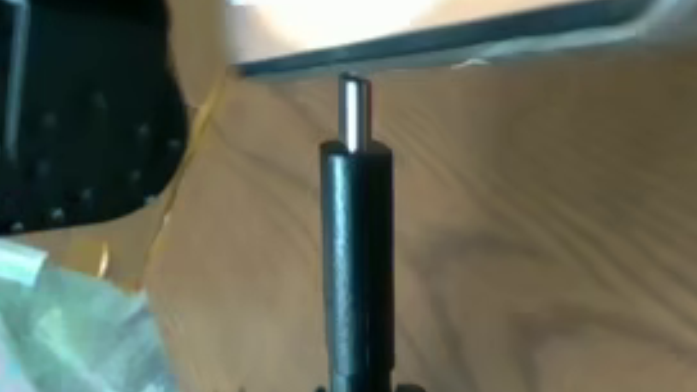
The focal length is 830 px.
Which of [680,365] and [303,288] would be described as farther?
[303,288]

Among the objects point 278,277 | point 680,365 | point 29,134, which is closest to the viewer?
point 29,134

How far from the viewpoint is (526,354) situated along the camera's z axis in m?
0.348

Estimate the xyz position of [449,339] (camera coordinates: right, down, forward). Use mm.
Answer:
(48, 67, 397)

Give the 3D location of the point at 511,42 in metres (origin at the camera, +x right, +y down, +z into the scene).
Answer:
(0.009, -0.009, 0.046)

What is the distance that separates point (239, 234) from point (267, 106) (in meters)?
0.118

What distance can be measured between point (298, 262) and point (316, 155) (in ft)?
0.268

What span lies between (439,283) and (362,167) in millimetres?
332

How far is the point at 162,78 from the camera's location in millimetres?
209

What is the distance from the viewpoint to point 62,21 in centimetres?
19.5

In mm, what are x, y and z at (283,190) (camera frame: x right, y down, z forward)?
(-49, -4, 630)

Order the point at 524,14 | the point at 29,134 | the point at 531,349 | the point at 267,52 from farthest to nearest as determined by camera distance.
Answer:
1. the point at 531,349
2. the point at 29,134
3. the point at 267,52
4. the point at 524,14

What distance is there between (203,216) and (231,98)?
0.124 m

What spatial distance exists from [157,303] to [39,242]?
159 mm

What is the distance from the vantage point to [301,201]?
0.596 m

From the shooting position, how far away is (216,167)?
788 mm

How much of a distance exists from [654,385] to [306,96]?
16.16 inches

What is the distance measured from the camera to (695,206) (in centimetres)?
29.6

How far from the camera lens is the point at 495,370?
0.361 m

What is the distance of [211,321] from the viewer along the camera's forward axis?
676mm

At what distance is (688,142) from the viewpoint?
30.7 centimetres

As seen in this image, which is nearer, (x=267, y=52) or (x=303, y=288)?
(x=267, y=52)
